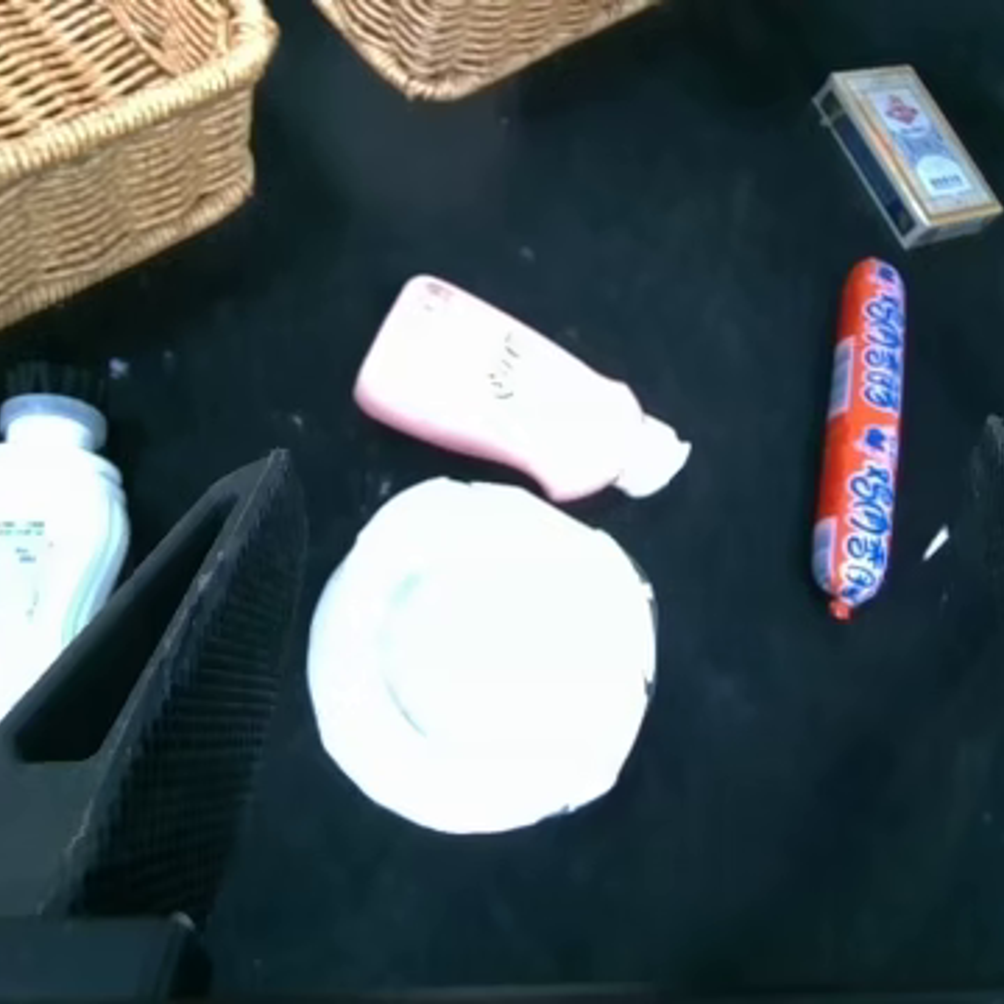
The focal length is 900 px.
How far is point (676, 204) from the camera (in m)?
0.401
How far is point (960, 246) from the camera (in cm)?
46.5
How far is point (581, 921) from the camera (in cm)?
26.7
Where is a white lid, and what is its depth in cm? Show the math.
Position in the image: (483, 656)
Edge pixels: (327, 585), (633, 738)
Apparent span = √((633 − 327)² + (738 − 585)²) = 342 px
Real span ≈ 9.9 cm
Distance from the camera = focal length × real span / apparent span = 900 × 9.9 / 342 = 26.1 cm
